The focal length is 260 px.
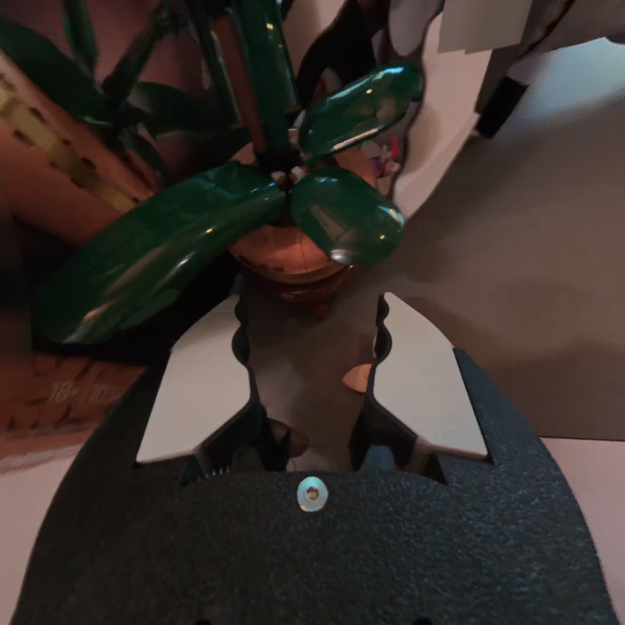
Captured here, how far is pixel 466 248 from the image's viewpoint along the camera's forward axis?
0.18 meters

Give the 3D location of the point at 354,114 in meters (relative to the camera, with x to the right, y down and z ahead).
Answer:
(0.015, -0.072, 0.095)

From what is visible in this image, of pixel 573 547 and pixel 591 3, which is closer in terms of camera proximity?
pixel 573 547

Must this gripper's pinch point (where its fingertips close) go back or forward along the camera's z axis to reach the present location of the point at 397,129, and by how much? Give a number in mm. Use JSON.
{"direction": "forward", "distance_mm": 75}

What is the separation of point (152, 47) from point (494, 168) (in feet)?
0.73

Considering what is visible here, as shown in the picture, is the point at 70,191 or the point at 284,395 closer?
the point at 70,191

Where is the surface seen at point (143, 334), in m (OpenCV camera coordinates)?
(-0.076, 0.010, 0.119)

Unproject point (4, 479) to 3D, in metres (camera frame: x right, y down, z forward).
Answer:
(-0.192, 0.104, 0.164)

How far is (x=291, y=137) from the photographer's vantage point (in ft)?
0.34

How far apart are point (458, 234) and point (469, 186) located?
0.04 m

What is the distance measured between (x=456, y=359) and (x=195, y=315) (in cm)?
13.6

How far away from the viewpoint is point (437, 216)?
0.19 metres

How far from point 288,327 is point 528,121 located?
9.83 inches

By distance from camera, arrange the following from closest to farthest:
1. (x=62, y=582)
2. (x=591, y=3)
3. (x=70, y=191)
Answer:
1. (x=62, y=582)
2. (x=70, y=191)
3. (x=591, y=3)

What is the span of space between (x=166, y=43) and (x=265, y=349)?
151mm

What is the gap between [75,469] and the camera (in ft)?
0.19

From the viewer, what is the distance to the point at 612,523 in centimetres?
12.8

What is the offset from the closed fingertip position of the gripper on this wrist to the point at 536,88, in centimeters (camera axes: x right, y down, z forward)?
(18.5, -17.7, 7.3)

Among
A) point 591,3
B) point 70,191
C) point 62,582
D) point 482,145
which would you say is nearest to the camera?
point 62,582

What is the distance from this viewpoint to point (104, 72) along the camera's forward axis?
0.08m

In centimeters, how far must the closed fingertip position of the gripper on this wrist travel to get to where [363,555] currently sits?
11.3

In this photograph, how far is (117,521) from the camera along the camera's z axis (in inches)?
1.96

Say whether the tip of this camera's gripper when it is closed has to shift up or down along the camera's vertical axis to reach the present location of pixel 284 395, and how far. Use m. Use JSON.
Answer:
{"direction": "down", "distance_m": 0.060}

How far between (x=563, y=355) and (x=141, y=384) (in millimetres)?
212

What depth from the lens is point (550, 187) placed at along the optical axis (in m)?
0.19

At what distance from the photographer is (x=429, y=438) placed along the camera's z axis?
6.3 cm

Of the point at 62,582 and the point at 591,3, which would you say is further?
the point at 591,3
